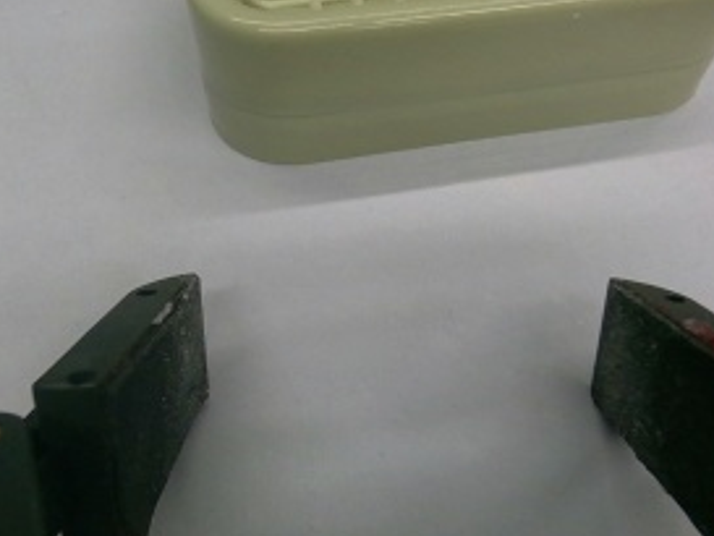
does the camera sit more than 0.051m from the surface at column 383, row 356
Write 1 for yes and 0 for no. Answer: 1
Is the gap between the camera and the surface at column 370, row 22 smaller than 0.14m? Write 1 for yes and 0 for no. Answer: 1
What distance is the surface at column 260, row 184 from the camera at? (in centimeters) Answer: 12.6cm
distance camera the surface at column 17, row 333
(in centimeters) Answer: 10.7cm
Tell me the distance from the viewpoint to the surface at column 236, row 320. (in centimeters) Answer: 10.9cm
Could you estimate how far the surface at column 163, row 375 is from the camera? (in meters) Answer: 0.073m
